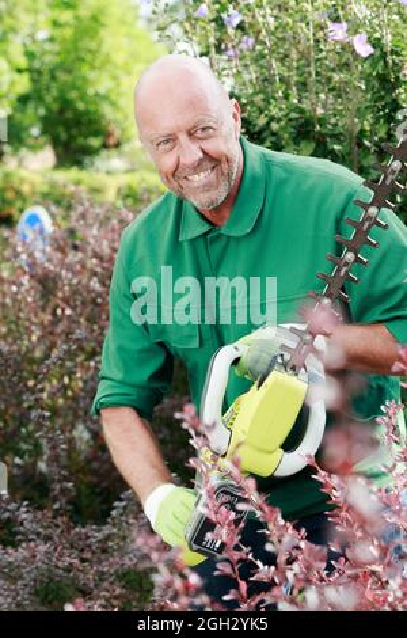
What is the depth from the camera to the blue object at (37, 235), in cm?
460.4
